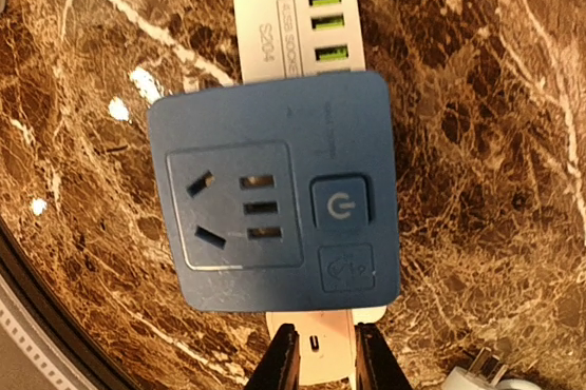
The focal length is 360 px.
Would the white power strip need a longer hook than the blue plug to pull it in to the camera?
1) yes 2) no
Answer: 1) yes
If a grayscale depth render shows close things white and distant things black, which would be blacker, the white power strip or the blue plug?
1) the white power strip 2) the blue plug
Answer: 1) the white power strip
